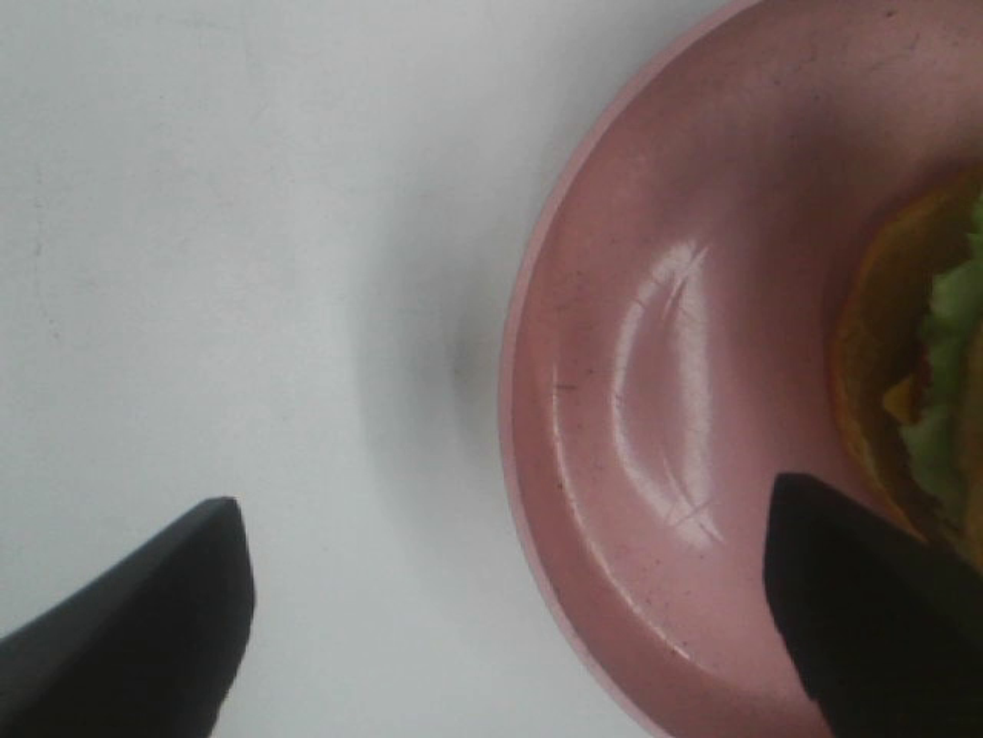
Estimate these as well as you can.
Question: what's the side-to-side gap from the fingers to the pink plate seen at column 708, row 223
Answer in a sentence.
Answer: It's 5.8 cm to the right.

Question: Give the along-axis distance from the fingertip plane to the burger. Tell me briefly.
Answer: Close to 7.2 cm.

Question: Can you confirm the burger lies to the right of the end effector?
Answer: yes

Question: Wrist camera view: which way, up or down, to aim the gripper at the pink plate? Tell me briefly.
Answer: Needs to go up.

